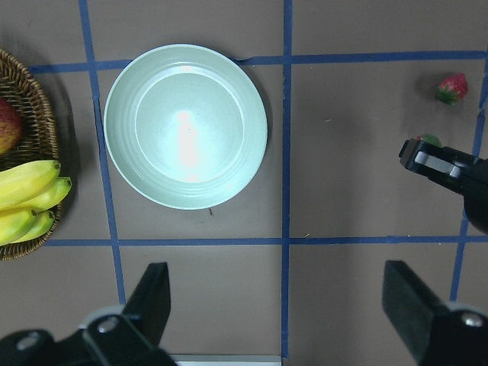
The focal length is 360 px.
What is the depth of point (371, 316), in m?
0.519
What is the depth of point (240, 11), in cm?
41.3
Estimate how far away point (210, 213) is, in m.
0.483
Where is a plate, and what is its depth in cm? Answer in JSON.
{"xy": [185, 127], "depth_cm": 44.4}
